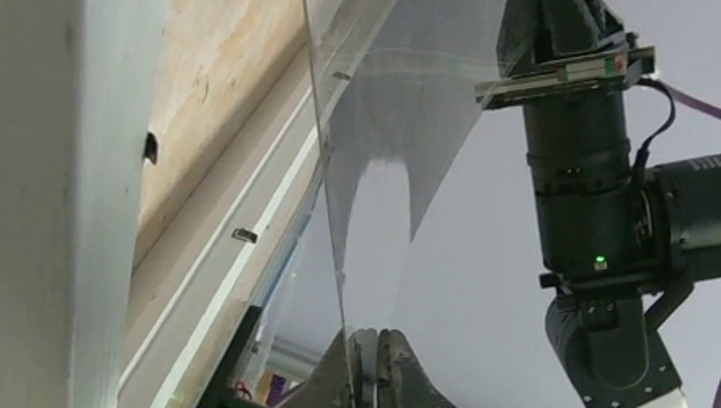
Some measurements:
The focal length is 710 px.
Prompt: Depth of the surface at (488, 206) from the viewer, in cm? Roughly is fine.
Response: 69

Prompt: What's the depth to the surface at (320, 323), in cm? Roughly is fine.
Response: 83

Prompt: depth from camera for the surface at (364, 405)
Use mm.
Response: 101

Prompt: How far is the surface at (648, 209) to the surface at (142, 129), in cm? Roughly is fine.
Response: 38

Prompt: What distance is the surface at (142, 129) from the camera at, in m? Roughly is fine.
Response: 0.09

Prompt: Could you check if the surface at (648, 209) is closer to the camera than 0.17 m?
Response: No.

